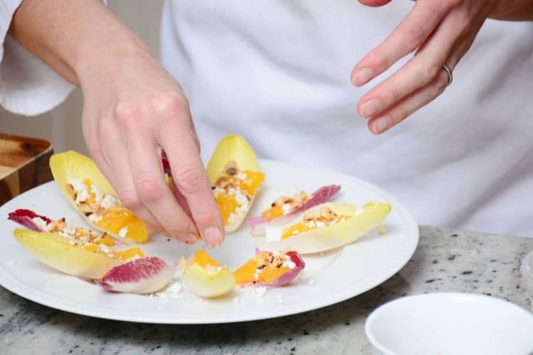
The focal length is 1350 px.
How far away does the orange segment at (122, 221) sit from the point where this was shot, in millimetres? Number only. 953
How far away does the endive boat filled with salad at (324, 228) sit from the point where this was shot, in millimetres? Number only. 912
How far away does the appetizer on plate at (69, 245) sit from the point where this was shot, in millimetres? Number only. 872
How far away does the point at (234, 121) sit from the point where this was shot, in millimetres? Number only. 1153
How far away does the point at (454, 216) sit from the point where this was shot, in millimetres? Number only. 1144
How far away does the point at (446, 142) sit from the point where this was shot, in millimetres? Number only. 1117
